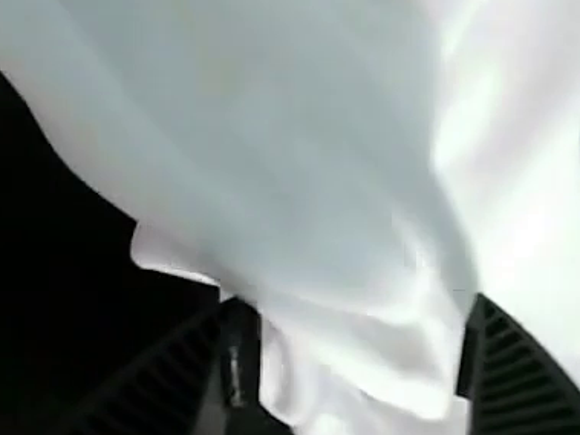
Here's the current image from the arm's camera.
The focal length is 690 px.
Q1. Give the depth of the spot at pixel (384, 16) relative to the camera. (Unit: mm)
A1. 161 millimetres.

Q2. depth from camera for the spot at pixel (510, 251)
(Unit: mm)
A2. 183 millimetres.

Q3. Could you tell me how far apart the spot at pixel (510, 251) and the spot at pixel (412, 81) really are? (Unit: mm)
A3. 53 millimetres.

